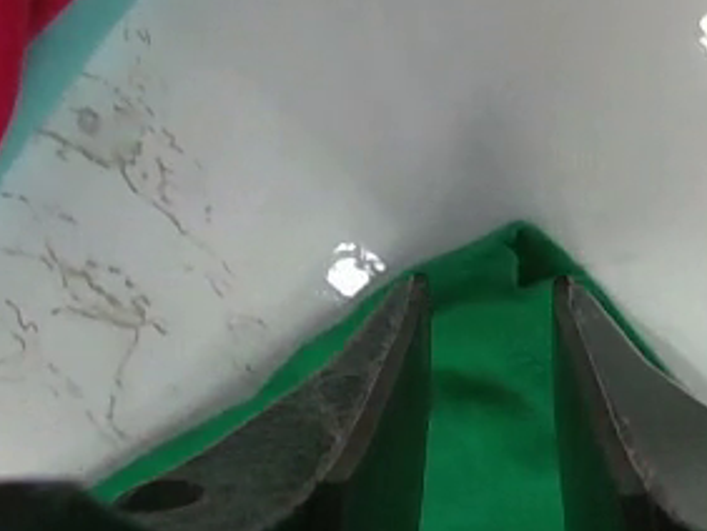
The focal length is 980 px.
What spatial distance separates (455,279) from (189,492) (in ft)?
0.295

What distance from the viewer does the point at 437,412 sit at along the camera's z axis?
171 millimetres

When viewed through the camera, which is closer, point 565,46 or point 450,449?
point 565,46

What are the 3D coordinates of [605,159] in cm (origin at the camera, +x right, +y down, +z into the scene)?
(4.0, -1.7, 15.2)

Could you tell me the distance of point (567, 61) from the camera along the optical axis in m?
0.147

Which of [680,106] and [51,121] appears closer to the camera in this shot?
[680,106]

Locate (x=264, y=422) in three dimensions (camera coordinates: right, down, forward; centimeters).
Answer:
(-0.8, 1.5, 9.8)

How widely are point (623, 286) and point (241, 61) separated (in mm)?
72

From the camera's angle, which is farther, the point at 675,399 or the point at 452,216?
the point at 452,216

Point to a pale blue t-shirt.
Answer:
(66, 38)

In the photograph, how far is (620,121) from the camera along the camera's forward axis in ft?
0.488

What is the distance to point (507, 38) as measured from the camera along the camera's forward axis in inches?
5.82

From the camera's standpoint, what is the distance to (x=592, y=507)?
9.4cm

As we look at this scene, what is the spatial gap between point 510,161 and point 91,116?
0.070m

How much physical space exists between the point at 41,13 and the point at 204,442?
0.086 meters

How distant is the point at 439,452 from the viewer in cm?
17.4

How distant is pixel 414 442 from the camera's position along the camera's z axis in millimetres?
129

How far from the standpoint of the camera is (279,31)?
155 mm
